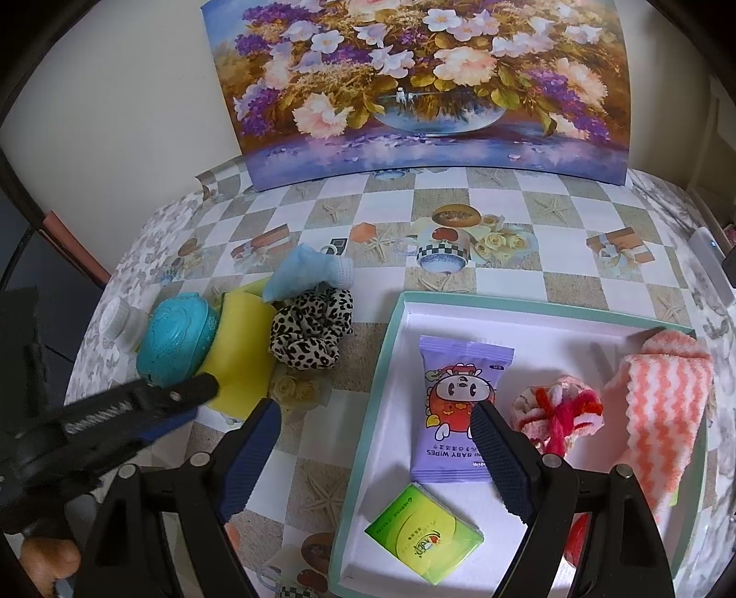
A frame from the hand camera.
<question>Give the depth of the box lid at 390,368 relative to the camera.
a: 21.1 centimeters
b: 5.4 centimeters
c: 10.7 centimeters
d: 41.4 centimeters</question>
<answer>a: 21.1 centimeters</answer>
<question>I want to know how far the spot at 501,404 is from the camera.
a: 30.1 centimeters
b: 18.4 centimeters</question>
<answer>b: 18.4 centimeters</answer>
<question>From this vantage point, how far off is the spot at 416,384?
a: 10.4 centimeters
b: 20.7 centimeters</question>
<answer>b: 20.7 centimeters</answer>
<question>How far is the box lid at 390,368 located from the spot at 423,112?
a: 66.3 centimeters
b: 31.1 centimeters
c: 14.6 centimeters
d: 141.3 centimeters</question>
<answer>b: 31.1 centimeters</answer>
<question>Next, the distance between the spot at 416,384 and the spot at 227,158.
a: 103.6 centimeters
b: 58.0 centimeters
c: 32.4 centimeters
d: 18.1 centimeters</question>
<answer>b: 58.0 centimeters</answer>
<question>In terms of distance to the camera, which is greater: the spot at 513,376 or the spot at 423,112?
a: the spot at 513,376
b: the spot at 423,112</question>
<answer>b: the spot at 423,112</answer>
